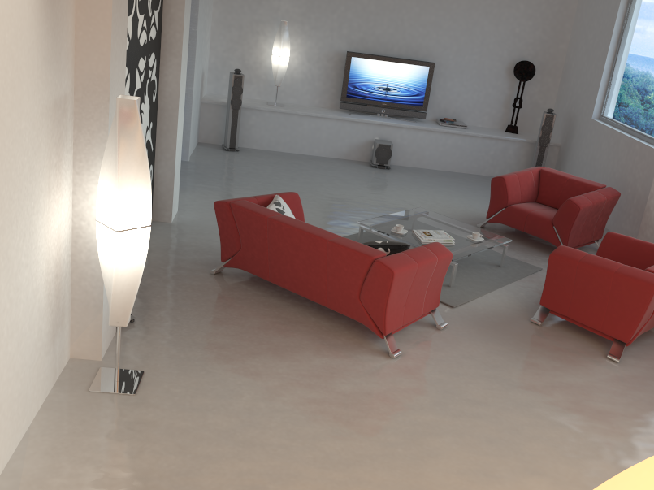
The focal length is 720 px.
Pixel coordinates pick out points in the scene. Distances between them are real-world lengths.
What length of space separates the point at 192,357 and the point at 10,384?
1.45 meters

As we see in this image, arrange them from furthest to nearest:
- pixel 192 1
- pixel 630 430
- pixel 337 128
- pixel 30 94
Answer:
pixel 337 128, pixel 192 1, pixel 630 430, pixel 30 94

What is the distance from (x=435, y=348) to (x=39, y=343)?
2.84 m

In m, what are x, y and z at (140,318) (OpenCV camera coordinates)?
(-1.38, 0.54, 5.36)

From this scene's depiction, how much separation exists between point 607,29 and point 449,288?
5.36 metres

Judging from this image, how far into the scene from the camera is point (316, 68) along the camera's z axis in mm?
11082

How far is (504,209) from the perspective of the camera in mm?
8240

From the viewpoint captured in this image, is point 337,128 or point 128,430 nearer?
point 128,430

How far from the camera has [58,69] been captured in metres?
3.82

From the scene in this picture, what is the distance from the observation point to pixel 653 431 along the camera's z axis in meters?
4.78

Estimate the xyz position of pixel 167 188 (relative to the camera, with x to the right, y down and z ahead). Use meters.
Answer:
(-1.59, -0.56, 7.23)

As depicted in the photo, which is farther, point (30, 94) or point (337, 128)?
point (337, 128)

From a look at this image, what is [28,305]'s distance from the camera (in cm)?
377

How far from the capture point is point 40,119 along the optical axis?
11.8 ft

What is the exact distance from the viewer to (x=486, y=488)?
158 inches

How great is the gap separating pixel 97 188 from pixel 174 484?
178cm

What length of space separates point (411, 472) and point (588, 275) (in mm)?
2601

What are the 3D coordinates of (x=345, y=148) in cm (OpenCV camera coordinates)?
(29, -147, 1093)

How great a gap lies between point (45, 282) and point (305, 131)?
7178mm

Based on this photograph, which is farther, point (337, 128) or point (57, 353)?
point (337, 128)

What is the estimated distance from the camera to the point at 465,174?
11.1 m

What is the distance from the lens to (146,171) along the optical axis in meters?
4.05

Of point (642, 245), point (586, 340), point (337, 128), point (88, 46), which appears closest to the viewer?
point (88, 46)
